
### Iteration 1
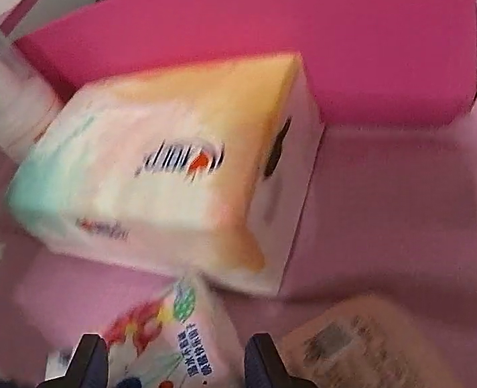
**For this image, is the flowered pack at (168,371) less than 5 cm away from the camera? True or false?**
false

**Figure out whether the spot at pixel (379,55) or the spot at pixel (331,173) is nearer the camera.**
the spot at pixel (379,55)


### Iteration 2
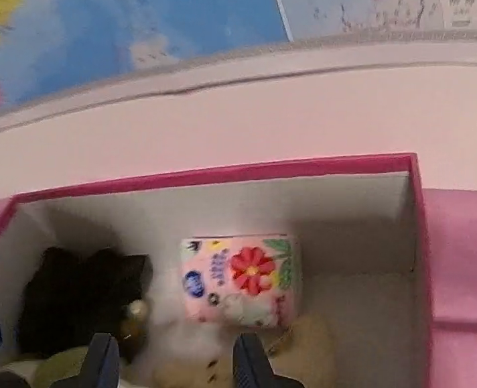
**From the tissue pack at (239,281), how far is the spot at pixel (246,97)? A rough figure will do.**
~11 cm

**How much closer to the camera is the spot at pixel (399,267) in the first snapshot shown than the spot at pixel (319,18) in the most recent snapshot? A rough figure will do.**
6 cm

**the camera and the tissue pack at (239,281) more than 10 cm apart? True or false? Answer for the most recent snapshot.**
true

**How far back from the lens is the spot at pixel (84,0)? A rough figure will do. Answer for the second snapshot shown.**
~24 cm

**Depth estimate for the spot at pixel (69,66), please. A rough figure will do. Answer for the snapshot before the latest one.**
~20 cm

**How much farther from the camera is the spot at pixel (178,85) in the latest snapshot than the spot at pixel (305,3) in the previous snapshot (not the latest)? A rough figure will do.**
12 cm

